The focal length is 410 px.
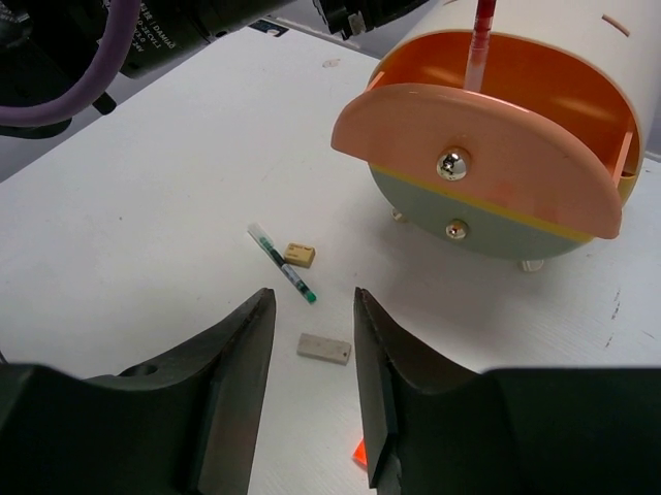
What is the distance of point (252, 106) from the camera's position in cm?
67.8

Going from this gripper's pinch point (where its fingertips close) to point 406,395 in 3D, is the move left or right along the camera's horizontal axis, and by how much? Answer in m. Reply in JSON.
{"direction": "right", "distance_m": 0.017}

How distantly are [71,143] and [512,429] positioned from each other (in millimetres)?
835

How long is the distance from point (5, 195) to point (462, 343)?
72.1 cm

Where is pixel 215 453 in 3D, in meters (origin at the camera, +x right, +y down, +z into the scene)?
(-0.022, 0.038, 0.076)

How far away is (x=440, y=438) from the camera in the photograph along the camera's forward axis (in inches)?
1.98

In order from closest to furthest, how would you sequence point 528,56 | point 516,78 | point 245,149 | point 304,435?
point 528,56
point 516,78
point 304,435
point 245,149

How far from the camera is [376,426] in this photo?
88mm

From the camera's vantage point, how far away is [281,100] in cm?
67.6

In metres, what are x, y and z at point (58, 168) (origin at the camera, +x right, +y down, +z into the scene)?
(-0.451, -0.141, 0.662)

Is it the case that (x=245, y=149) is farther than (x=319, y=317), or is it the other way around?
(x=245, y=149)

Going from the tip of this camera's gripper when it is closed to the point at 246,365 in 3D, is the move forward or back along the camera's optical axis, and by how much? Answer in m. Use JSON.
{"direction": "back", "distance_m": 0.047}

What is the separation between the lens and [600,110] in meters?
0.293

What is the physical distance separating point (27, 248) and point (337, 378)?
0.488 m

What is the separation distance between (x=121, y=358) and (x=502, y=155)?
0.438 metres

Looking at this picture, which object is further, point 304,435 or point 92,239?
point 92,239

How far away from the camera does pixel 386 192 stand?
448 millimetres

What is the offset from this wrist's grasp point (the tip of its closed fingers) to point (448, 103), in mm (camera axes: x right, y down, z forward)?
(77, -107, 93)

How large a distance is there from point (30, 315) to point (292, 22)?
70.7cm

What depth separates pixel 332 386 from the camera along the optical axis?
1.326 feet

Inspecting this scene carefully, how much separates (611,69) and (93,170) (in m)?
0.684

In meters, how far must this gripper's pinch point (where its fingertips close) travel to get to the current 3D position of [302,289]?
0.317

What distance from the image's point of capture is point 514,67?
11.84 inches

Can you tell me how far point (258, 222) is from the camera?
0.536 meters

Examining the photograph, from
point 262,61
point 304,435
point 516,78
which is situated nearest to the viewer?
point 516,78

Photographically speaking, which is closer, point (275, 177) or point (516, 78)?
point (516, 78)

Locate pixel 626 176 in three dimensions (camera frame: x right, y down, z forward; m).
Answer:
(0.212, -0.055, 0.286)
